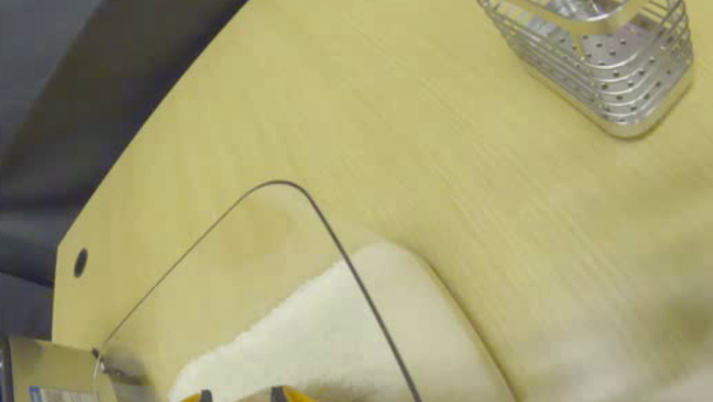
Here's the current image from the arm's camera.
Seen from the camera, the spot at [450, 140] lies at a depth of 31 centimeters.
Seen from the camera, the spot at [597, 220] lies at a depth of 23 centimeters.
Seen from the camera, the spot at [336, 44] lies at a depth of 43 centimeters.
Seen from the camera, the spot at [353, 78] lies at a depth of 40 centimeters.
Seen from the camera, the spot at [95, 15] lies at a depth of 53 centimeters.
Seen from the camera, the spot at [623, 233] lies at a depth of 22 centimeters.
